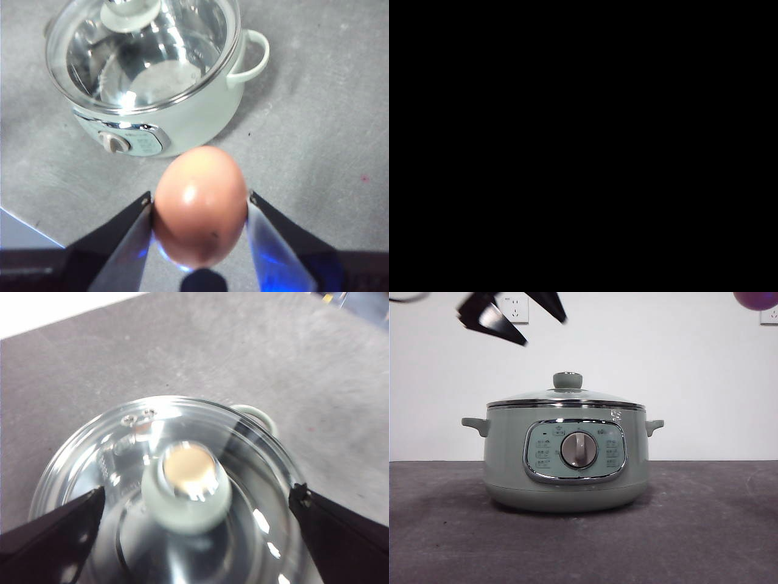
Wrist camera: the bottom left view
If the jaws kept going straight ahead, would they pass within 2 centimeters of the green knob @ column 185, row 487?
No.
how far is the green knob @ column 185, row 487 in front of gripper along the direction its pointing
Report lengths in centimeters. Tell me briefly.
The axial distance from the jaws to the green knob @ column 185, row 487 is 6.0 centimeters.
